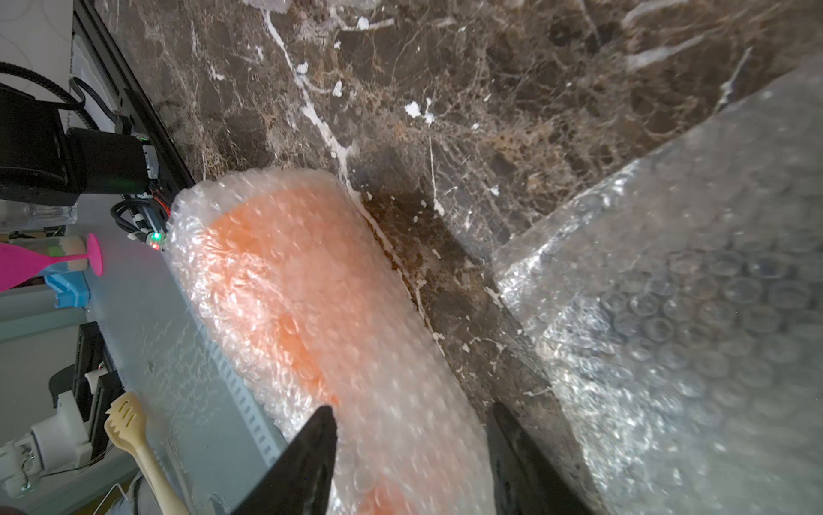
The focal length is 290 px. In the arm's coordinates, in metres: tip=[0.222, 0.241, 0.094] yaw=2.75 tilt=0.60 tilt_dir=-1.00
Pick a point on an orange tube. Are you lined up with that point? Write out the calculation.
Orange tube: at (312, 290)
Spot straight below the gripper: (482, 332)
Offset right in the picture ≈ -0.060 m
Offset up in the picture ≈ 0.030 m
Picture right, in the arm's axes = (cos(yaw), sin(yaw)) = (cos(2.75), sin(2.75)) = (-0.924, 0.382)
Picture up, in the arm's axes = (-sin(yaw), cos(yaw)) = (-0.382, -0.924)
Move = offset right · picture right + offset up · picture up = -0.060 · (-0.924, 0.382) + 0.030 · (-0.382, -0.924) = (0.044, -0.051) m
Goal = tip + move = (0.222, 0.241) + (0.044, -0.051) = (0.266, 0.190) m
Distance to move = √(0.044² + (-0.051)²) = 0.067 m
Lined up (within 0.02 m)? 0.067 ≥ 0.02, so no
